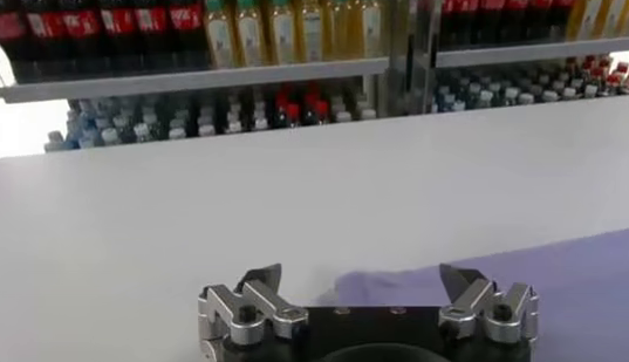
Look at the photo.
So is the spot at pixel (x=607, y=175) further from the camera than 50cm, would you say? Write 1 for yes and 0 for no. 0
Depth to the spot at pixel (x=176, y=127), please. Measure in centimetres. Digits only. 103.9
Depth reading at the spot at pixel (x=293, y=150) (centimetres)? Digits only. 42.0
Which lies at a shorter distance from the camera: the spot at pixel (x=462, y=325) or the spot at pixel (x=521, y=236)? spot at pixel (x=462, y=325)
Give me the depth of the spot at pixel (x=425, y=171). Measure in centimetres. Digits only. 37.5
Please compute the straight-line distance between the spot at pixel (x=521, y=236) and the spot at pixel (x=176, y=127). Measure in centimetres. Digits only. 93.1
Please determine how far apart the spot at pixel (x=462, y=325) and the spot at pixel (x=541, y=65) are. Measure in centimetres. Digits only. 142.7
